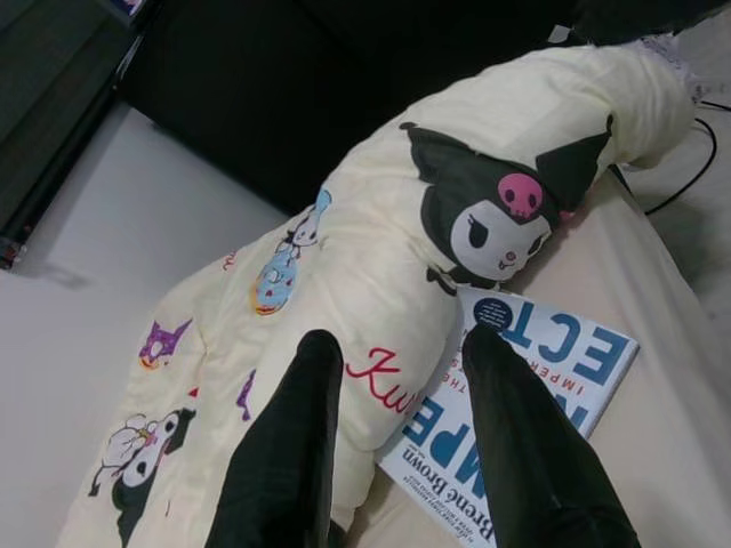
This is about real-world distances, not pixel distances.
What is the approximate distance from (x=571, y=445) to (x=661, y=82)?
43.7 centimetres

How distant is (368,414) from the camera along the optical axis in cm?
38.0

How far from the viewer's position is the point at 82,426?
76.8 cm

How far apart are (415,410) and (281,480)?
37.2 cm

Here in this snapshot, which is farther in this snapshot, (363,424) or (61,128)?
(61,128)

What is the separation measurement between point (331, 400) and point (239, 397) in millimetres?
548

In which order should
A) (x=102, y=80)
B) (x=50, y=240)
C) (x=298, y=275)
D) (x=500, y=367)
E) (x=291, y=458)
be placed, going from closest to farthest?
(x=291, y=458) < (x=500, y=367) < (x=298, y=275) < (x=50, y=240) < (x=102, y=80)

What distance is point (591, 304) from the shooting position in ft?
1.249

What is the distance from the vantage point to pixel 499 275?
39.7 centimetres

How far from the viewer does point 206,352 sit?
0.743 metres

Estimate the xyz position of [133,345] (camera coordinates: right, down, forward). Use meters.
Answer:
(-0.446, 0.139, 0.879)

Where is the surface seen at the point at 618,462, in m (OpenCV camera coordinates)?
(0.168, 0.129, 0.314)

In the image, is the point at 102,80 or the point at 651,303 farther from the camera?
the point at 102,80

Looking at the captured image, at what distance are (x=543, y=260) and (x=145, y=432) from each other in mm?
645

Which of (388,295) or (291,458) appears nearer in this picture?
(291,458)

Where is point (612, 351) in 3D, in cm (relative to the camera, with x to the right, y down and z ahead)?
(17.9, 5.8, 34.2)

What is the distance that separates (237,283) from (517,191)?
55.0cm

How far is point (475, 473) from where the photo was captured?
35.8 cm

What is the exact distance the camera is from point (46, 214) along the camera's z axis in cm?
87.0

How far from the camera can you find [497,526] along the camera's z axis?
75mm

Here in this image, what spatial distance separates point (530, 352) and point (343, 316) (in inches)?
6.11

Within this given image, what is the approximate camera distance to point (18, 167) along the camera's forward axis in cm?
84.9

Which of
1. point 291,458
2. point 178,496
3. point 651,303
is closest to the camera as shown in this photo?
point 291,458
